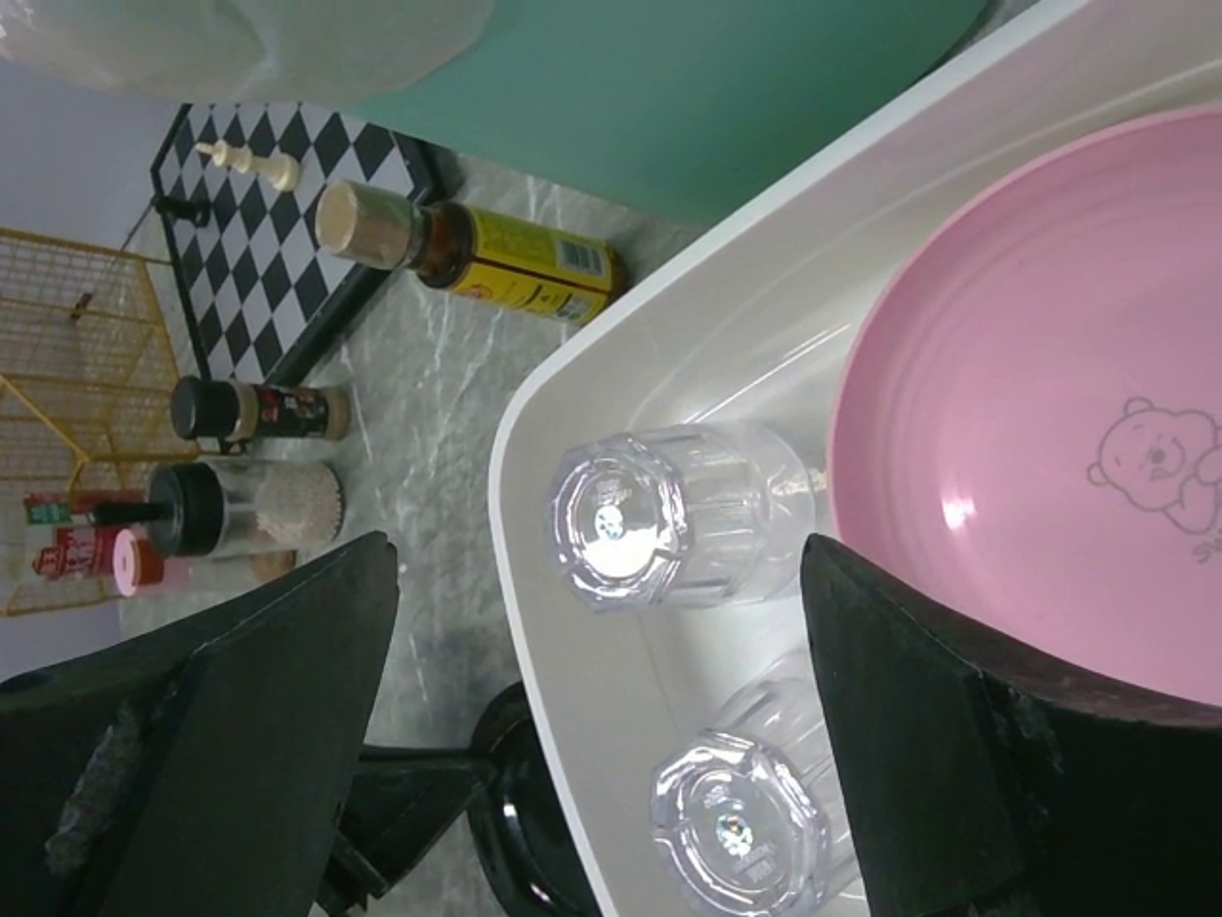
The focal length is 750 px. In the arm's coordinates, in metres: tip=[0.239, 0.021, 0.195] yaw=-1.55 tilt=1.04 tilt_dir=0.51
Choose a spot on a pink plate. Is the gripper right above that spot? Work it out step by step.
Pink plate: at (1028, 438)
Going straight down, the gripper lands at: (886, 502)
Gap right in the picture ~ 0.042 m
Gap up in the picture ~ 0.023 m
Picture right, in the arm's axes = (cos(yaw), sin(yaw)) = (cos(-1.55), sin(-1.55)) = (0.021, -1.000)
Picture up, in the arm's axes = (-sin(yaw), cos(yaw)) = (1.000, 0.021)
Move = gap right * picture right + gap up * picture up = 0.042 * (0.021, -1.000) + 0.023 * (1.000, 0.021) = (0.024, -0.042) m
New position = tip + move = (0.239, 0.021) + (0.024, -0.042) = (0.263, -0.021) m
Distance to move = sqrt(0.024**2 + (-0.042)**2) = 0.048 m
Lined up (within 0.02 m)? 0.048 >= 0.02, so no
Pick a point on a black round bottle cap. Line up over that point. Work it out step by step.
Black round bottle cap: at (205, 405)
Going straight down, the gripper lands at: (886, 502)
Gap right in the picture ~ -0.394 m
Gap up in the picture ~ 0.046 m
Picture right, in the arm's axes = (cos(yaw), sin(yaw)) = (cos(-1.55), sin(-1.55)) = (0.021, -1.000)
Picture up, in the arm's axes = (-sin(yaw), cos(yaw)) = (1.000, 0.021)
Move = gap right * picture right + gap up * picture up = -0.394 * (0.021, -1.000) + 0.046 * (1.000, 0.021) = (0.038, 0.395) m
New position = tip + move = (0.239, 0.021) + (0.038, 0.395) = (0.277, 0.416) m
Distance to move = sqrt(0.038**2 + 0.395**2) = 0.397 m
Lined up before moving (within 0.02 m)? 0.397 >= 0.02, so no
